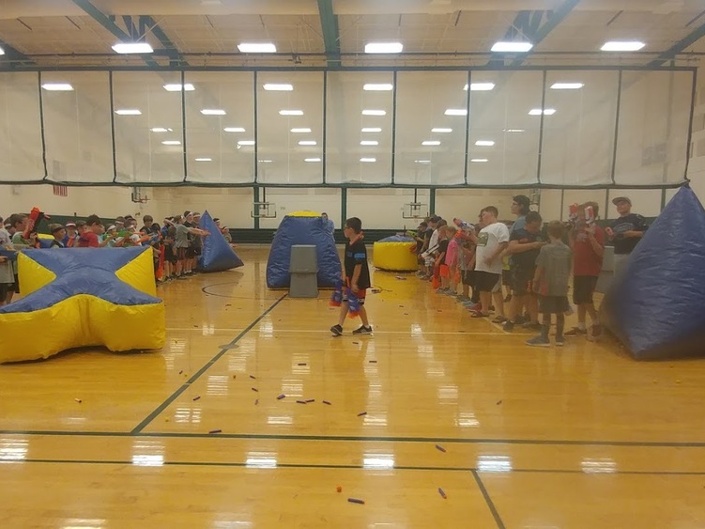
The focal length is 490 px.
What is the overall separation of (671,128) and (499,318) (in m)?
8.73

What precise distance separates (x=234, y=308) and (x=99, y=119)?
26.0ft

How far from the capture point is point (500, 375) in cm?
416

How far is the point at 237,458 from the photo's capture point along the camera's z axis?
8.49 ft

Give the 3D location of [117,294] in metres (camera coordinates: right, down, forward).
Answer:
(-2.21, 0.28, 4.54)

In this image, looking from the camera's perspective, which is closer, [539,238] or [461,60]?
[539,238]

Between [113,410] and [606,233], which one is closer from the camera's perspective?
[113,410]

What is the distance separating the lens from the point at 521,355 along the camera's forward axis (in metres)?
4.81

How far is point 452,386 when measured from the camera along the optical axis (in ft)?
12.7

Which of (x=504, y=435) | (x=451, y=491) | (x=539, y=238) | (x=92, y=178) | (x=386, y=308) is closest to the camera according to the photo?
(x=451, y=491)

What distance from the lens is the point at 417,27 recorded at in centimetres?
1414

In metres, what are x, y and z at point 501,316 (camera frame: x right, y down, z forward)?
(1.98, 0.69, 6.54)

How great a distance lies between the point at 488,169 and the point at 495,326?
23.1 feet

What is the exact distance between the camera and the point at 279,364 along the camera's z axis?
442 centimetres

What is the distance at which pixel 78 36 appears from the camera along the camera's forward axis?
14399 millimetres

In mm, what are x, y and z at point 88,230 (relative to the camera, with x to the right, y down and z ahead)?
(-4292, -548, 7843)

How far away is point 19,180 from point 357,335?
437 inches

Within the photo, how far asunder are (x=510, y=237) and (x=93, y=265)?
4630 mm

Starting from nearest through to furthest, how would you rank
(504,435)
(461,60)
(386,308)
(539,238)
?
(504,435), (539,238), (386,308), (461,60)

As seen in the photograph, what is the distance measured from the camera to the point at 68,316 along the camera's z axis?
4380 millimetres

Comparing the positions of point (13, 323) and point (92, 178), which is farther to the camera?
point (92, 178)

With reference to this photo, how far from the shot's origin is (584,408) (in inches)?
135

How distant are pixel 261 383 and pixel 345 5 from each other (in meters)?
10.6
